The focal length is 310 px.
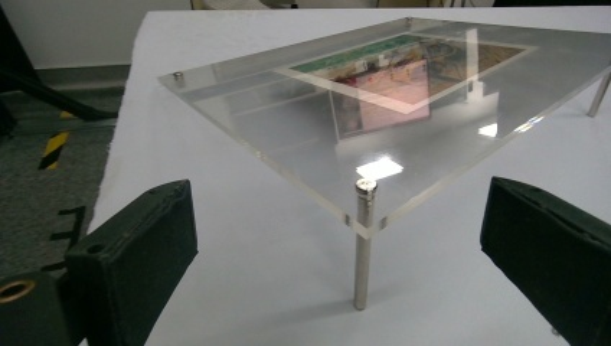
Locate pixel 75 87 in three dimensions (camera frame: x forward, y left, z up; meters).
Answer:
(1.236, 0.917, 0.343)

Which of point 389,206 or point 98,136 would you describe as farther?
point 98,136

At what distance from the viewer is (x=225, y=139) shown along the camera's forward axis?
23.2 centimetres

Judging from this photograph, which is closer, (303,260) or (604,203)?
(303,260)

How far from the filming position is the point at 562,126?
0.275 m

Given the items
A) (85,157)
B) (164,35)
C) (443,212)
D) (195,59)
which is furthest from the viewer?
(85,157)

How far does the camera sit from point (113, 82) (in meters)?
1.287

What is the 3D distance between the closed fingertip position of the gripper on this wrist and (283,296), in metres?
0.069

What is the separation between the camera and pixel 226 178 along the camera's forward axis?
0.205 metres

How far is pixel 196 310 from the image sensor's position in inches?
5.72

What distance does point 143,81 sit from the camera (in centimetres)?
28.0

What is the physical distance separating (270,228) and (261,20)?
316 mm

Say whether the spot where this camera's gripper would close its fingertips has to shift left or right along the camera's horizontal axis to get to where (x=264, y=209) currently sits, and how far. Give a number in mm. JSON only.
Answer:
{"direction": "left", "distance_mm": 34}

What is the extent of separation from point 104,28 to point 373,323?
1372mm

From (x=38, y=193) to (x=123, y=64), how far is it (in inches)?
24.02

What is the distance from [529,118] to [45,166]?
1.205 m

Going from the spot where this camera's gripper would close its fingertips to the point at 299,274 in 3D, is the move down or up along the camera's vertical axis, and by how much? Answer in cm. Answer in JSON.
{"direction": "down", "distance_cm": 4.5}

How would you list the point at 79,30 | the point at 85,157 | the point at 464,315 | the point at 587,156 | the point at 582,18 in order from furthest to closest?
the point at 79,30 → the point at 85,157 → the point at 582,18 → the point at 587,156 → the point at 464,315

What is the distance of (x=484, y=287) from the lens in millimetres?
162

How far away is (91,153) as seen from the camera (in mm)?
1006

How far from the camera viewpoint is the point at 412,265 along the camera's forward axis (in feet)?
0.555

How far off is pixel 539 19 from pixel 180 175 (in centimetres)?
57.3

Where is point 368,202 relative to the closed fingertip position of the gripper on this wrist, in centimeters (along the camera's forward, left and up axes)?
(0.1, -1.3, -0.3)

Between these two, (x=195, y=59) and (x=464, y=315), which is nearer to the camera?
(x=464, y=315)

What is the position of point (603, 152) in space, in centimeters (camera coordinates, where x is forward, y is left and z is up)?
(25.2, -24.1, 1.7)

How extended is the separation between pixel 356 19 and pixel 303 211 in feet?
1.099

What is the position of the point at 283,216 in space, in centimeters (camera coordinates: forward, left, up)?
(18.6, 1.3, -2.6)
